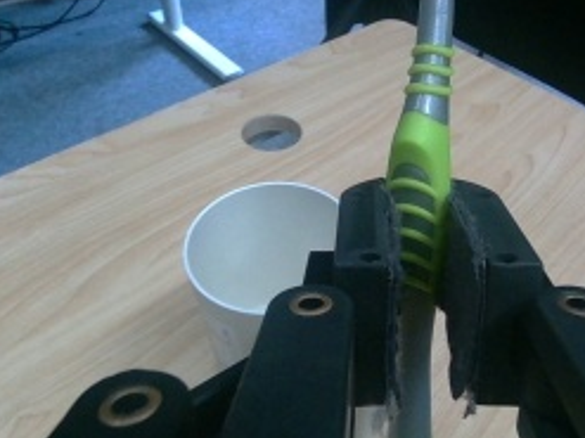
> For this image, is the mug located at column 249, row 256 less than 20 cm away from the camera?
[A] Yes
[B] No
B
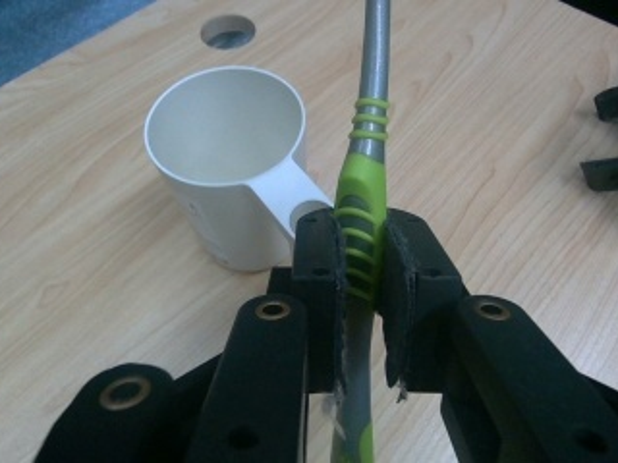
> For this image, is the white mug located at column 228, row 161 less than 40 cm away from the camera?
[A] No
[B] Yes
B
